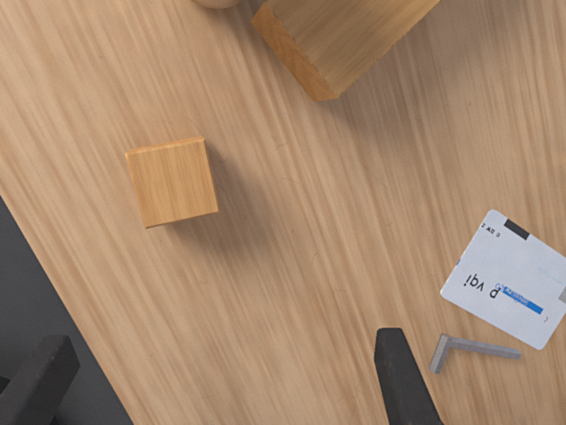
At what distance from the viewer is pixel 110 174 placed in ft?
0.549

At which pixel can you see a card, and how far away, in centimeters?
(510, 281), 22.9 centimeters

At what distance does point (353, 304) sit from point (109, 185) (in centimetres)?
12.8

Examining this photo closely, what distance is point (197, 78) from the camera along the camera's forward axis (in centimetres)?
16.8

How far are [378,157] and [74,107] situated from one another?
0.132 metres

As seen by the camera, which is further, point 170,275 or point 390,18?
point 170,275

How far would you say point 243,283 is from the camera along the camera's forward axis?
191 mm

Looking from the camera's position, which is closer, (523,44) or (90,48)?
(90,48)

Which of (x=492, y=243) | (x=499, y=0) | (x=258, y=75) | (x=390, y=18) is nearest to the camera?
(x=390, y=18)

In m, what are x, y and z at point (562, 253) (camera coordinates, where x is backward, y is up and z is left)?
(-0.236, -0.024, -0.160)

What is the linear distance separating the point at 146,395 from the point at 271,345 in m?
0.062

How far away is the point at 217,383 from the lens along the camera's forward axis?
0.651 feet

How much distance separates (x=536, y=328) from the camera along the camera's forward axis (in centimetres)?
24.2

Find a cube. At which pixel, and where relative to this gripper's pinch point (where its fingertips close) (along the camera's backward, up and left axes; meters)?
(173, 181), offset (-0.017, 0.054, 0.020)

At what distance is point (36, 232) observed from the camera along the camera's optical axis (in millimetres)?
165

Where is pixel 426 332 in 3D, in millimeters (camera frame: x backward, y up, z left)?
(-223, -65, -78)

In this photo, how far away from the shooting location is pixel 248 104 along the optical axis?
175mm

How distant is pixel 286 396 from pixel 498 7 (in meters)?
0.216

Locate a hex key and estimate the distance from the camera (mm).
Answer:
(469,346), 225 mm

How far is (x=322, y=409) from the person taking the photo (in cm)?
21.7
